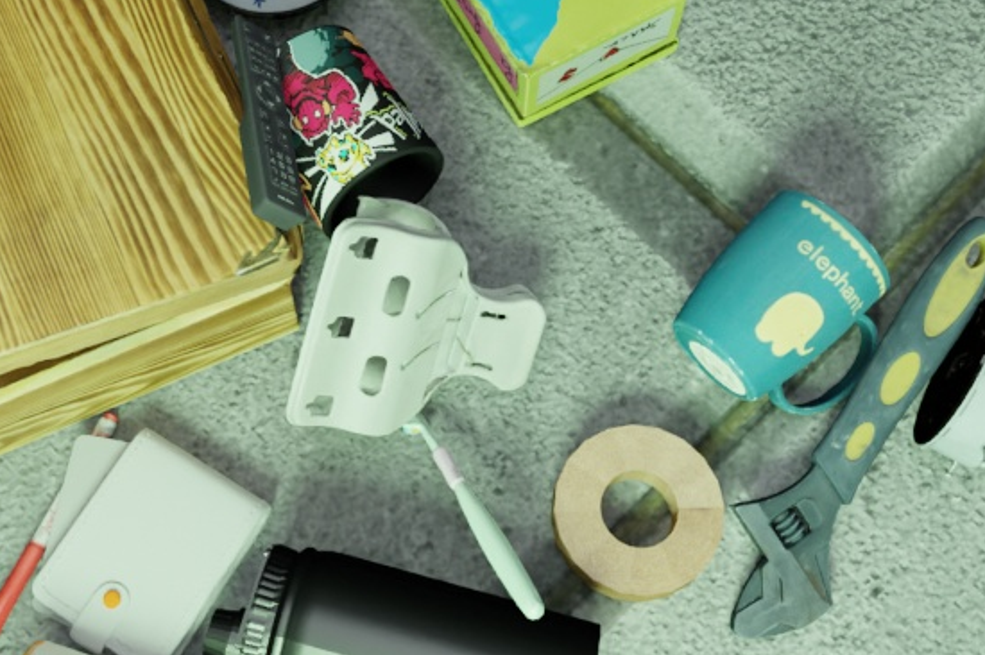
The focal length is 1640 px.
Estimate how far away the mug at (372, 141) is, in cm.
97.5
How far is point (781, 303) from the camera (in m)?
0.90
